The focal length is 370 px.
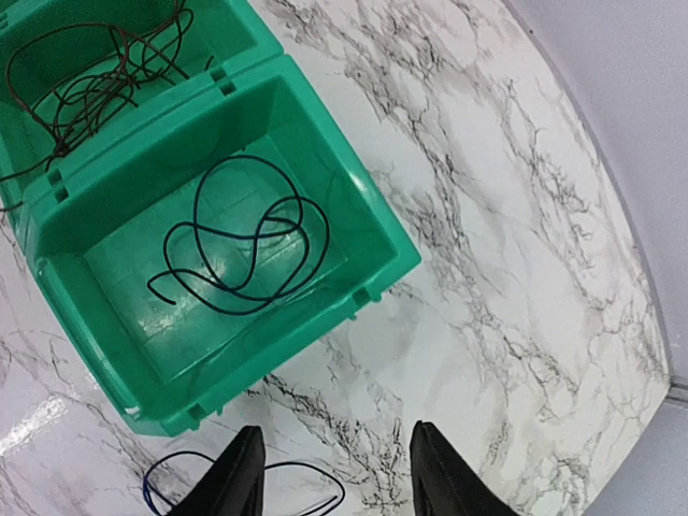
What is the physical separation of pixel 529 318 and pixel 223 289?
241 millimetres

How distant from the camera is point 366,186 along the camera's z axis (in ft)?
0.542

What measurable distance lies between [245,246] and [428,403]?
170 mm

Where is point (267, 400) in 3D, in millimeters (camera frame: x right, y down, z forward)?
(-44, 94, 224)

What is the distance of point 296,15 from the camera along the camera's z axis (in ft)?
0.809

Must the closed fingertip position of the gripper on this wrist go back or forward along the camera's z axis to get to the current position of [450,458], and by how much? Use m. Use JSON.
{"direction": "back", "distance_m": 0.022}

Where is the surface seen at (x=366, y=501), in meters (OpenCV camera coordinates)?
(0.023, 0.185, 0.235)

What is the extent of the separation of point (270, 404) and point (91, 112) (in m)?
0.229

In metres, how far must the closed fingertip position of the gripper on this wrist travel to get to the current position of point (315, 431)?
0.153

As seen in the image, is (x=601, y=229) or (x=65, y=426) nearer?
(x=65, y=426)

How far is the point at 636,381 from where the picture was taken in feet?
1.060

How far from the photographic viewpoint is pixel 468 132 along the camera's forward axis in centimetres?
27.5

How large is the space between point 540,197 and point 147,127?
30.2 centimetres

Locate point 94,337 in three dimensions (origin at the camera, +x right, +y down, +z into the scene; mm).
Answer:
(-125, 42, 161)

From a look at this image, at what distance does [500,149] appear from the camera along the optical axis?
0.283 meters

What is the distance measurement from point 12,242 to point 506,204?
0.374 metres

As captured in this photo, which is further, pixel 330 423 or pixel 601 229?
pixel 601 229

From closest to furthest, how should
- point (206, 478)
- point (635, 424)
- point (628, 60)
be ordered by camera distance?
point (206, 478), point (628, 60), point (635, 424)

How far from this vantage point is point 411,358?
25.0 centimetres

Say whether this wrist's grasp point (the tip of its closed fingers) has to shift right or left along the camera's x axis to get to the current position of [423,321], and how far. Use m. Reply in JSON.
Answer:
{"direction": "right", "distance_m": 0.061}

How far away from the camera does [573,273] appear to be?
0.296 metres

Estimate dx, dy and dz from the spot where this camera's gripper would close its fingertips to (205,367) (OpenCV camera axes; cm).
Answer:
(-7.5, 1.2, 10.4)

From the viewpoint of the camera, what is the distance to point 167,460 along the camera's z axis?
204 mm

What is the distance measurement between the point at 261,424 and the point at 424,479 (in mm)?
168

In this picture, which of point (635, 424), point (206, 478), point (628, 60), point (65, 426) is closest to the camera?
point (206, 478)

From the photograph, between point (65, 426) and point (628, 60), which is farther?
point (628, 60)

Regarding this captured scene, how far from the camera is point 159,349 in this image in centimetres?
20.7
